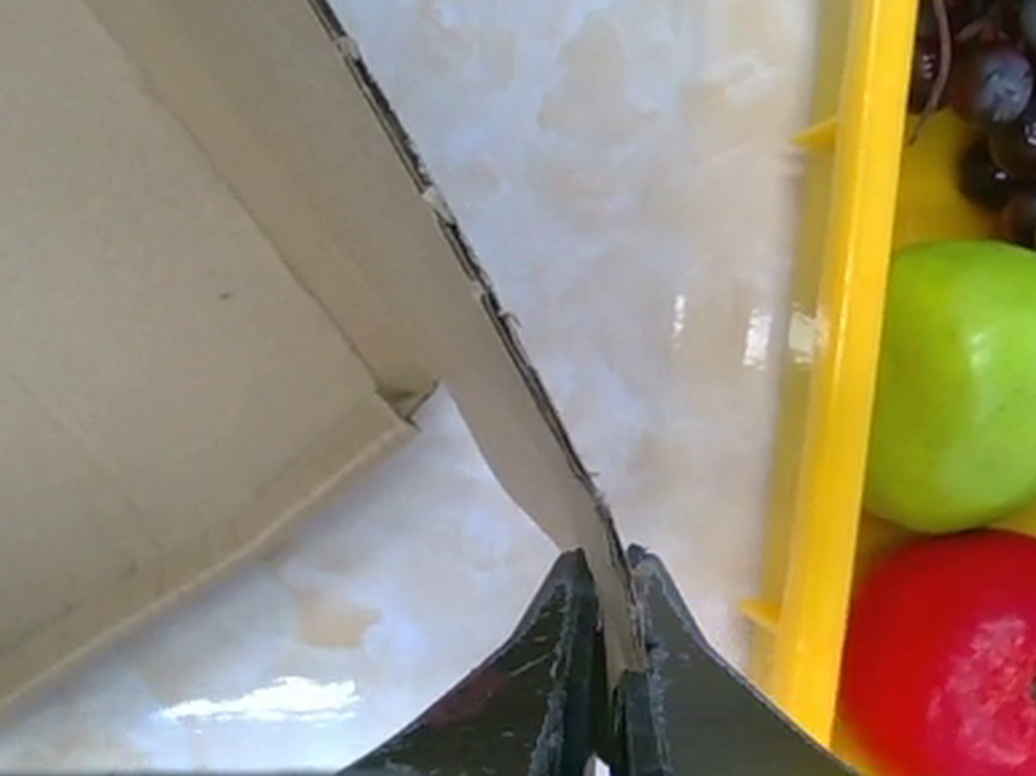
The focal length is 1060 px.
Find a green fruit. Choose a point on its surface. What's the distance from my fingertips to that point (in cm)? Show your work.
Where the fingertips would meet: pixel (615, 584), depth ≈ 14.9 cm
Green fruit: pixel (997, 350), depth ≈ 23.5 cm
Ahead = object depth − fingertip depth = 23.5 − 14.9 = 8.6 cm
Right of the fingertips ≈ 8.3 cm
Down from the fingertips ≈ -4.0 cm
Distance = √(ahead² + right² + down²) = √(8.6² + 8.3² + (-4.0)²) = 12.6 cm
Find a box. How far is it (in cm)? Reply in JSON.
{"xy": [84, 363], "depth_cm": 24.6}
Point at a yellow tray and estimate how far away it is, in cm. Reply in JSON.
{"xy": [876, 191], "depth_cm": 23.0}
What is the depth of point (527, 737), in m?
0.086
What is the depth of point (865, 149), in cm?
22.9
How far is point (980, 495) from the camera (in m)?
0.243
